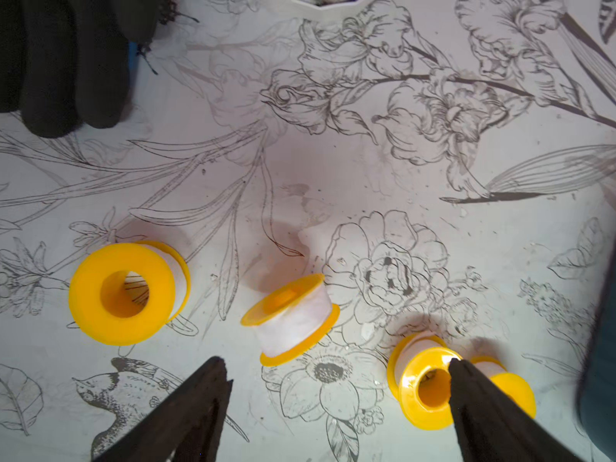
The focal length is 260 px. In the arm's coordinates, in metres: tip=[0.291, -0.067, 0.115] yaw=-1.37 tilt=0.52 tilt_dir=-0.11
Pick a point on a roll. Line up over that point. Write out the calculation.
Roll: at (120, 323)
Where the gripper would land: (323, 320)
Error right in the image ≈ -0.122 m
Error up in the image ≈ -0.003 m
Image right, in the arm's axes = (cos(yaw), sin(yaw)) = (cos(-1.37), sin(-1.37)) = (0.199, -0.980)
Image up, in the arm's axes = (-sin(yaw), cos(yaw)) = (0.980, 0.199)
Move = error right × image right + error up × image up = -0.122 × (0.199, -0.980) + (-0.003) × (0.980, 0.199) = (-0.027, 0.119) m
Target = tip + move = (0.291, -0.067) + (-0.027, 0.119) = (0.264, 0.052) m
Length of the move = √((-0.027)² + 0.119²) = 0.122 m
Lined up to begin with (within 0.02 m)? 0.122 ≥ 0.02, so no
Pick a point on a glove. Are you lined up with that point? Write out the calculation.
Glove: at (66, 85)
Where the gripper would land: (323, 320)
Error right in the image ≈ -0.155 m
Error up in the image ≈ 0.134 m
Image right, in the arm's axes = (cos(yaw), sin(yaw)) = (cos(-1.37), sin(-1.37)) = (0.199, -0.980)
Image up, in the arm's axes = (-sin(yaw), cos(yaw)) = (0.980, 0.199)
Move = error right × image right + error up × image up = -0.155 × (0.199, -0.980) + 0.134 × (0.980, 0.199) = (0.100, 0.179) m
Target = tip + move = (0.291, -0.067) + (0.100, 0.179) = (0.391, 0.112) m
Length of the move = √(0.100² + 0.179²) = 0.205 m
Lined up (within 0.02 m)? 0.205 ≥ 0.02, so no
